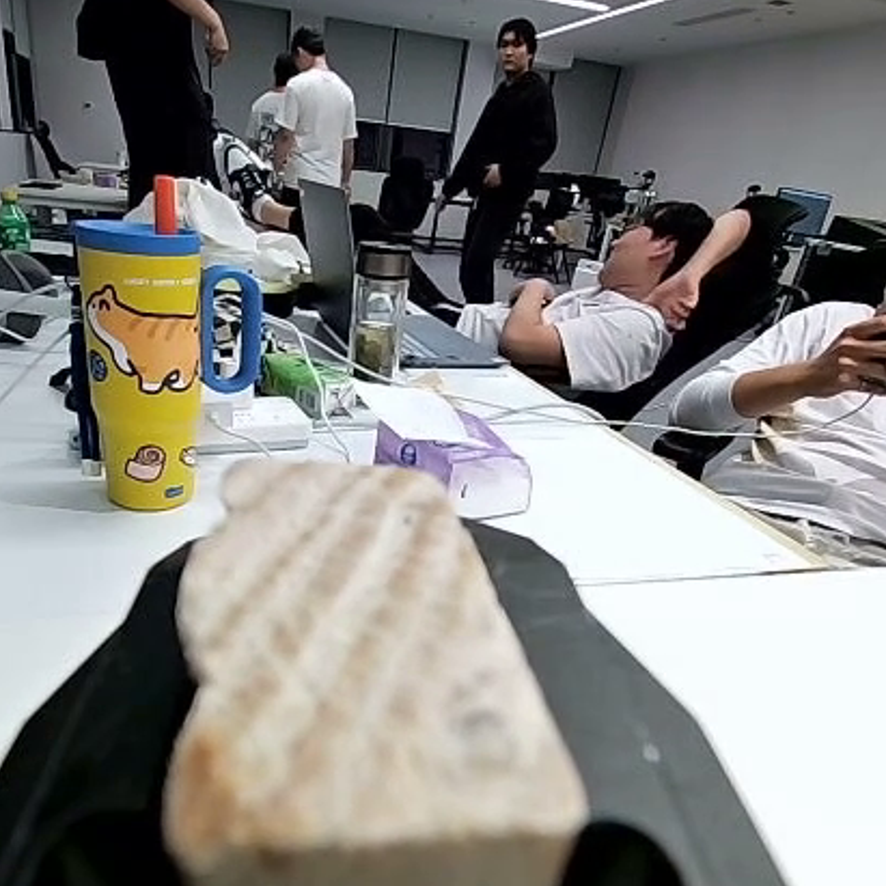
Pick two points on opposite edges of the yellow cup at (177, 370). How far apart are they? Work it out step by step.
Real size ≈ 20.7 cm
Edges: (165, 236), (189, 500)
Size in the image = √((189 - 165)² + (500 - 236)²) = 265 px
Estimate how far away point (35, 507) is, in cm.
51.3
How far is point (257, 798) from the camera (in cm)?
5.3
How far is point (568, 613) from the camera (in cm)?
7.2
